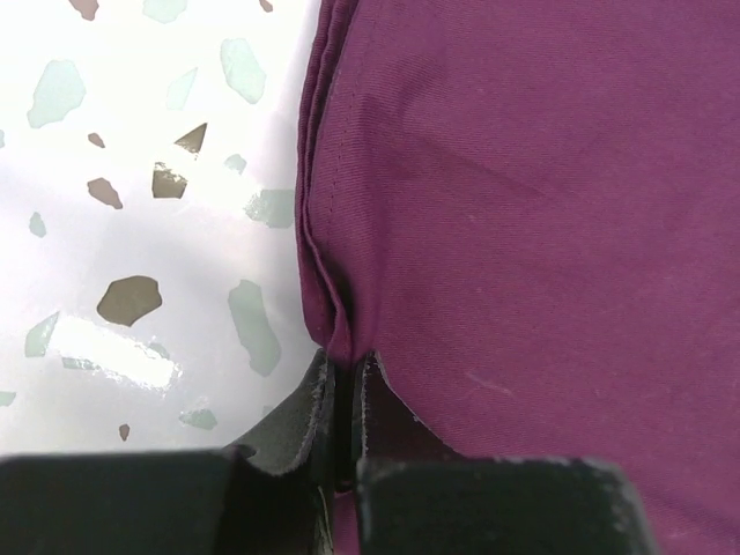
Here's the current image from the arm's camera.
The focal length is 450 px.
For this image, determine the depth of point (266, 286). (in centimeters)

I'd say 15 cm.

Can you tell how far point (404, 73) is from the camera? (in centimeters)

Maybe 14 cm.

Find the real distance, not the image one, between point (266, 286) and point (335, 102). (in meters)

That's roughly 0.06 m.

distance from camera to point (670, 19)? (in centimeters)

16 cm, roughly.

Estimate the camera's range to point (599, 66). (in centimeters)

It's roughly 16 cm from the lens.

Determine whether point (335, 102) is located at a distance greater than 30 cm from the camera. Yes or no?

No.

